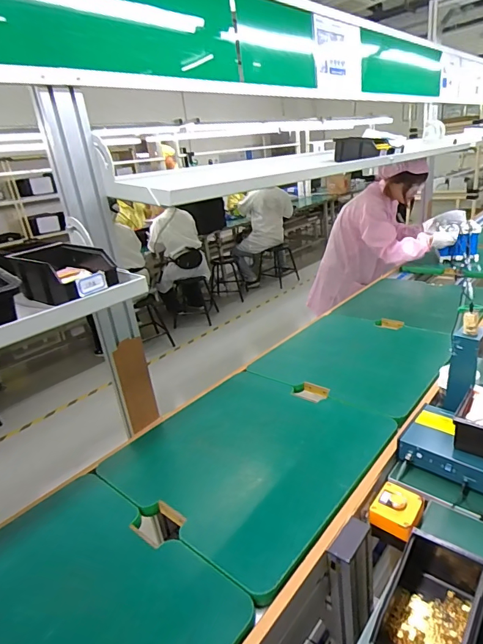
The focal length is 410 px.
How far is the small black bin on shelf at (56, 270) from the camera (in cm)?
70.2
